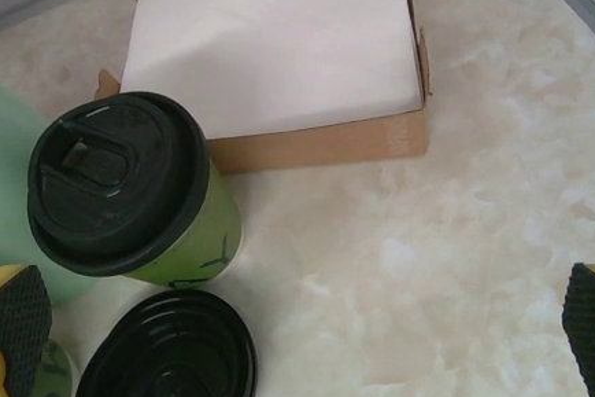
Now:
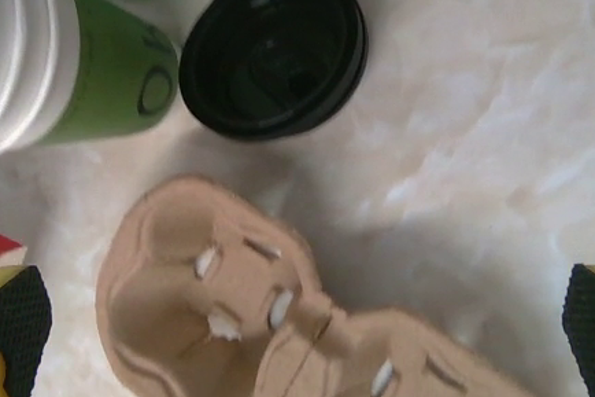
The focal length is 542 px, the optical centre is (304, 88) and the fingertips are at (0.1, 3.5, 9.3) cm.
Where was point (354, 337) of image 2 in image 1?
out of view
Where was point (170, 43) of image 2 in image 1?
[67, 361]
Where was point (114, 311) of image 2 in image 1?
out of view
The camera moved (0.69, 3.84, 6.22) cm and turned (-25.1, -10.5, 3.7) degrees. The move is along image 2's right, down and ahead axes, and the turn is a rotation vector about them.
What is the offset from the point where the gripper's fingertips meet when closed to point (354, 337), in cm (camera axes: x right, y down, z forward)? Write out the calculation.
In image 1: out of view, so can't triangulate
Depth by eye ≈ 21.8 cm
Right of the camera = (x - centre x) * depth / focal length = (354 - 304) * 21.8 / 542 = 2.0 cm
Down from the camera = (y - centre y) * depth / focal length = (337 - 88) * 21.8 / 542 = 10.0 cm
Offset = (right, down, depth) - fingertips = (2.0, 10.0, 21.8) - (0.1, 3.5, 9.3) = (1.9, 6.5, 12.5) cm
If I closed now, would that point be between the fingertips? no
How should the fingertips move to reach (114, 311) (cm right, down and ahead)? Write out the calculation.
In image 1: out of view, so can't triangulate
Depth by eye ≈ 26.2 cm
Right of the camera ≈ -9.3 cm
Down from the camera ≈ 10.9 cm
Offset = (right, down, depth) - fingertips = (-9.3, 10.9, 26.2) - (0.1, 3.5, 9.3) = (-9.4, 7.4, 16.9) cm
If I closed now, would that point be between the fingertips? no
